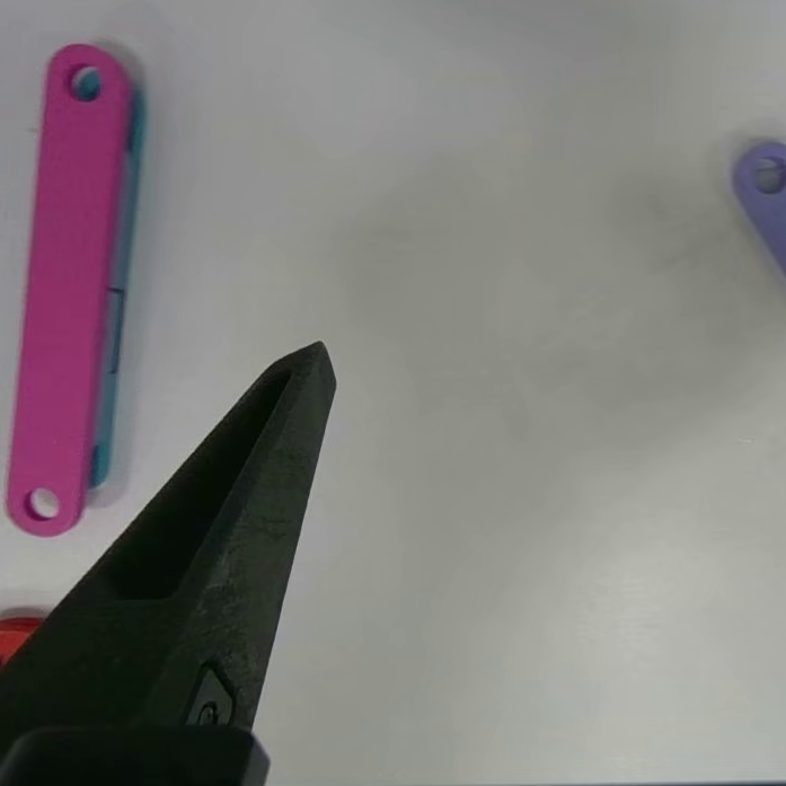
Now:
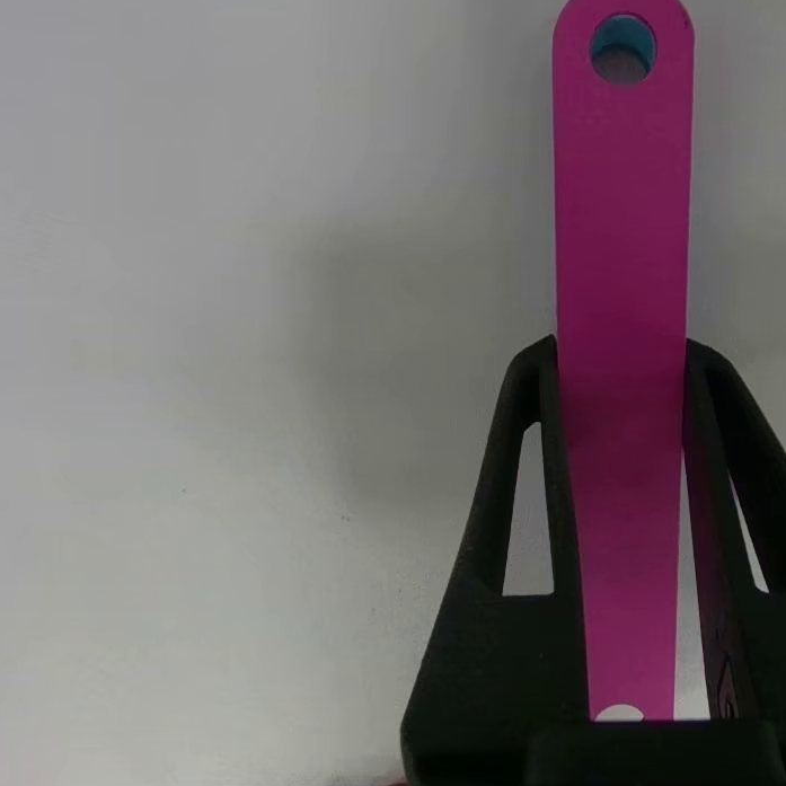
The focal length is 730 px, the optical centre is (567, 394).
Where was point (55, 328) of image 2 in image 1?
out of view
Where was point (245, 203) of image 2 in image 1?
out of view
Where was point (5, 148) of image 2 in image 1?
out of view
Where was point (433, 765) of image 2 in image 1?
on the gripper
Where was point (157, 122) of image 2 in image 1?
out of view
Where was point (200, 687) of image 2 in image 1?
out of view
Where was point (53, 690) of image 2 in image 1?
out of view
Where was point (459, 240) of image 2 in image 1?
out of view
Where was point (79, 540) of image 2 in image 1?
out of view
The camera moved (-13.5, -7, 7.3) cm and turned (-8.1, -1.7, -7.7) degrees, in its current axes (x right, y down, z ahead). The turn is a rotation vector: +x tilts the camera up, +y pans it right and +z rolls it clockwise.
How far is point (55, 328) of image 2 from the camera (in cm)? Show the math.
Match in image 1: out of view, so can't triangulate
Estimated depth: about 13.3 cm
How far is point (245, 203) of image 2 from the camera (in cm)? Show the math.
Match in image 1: out of view, so can't triangulate
Estimated depth: about 12.5 cm
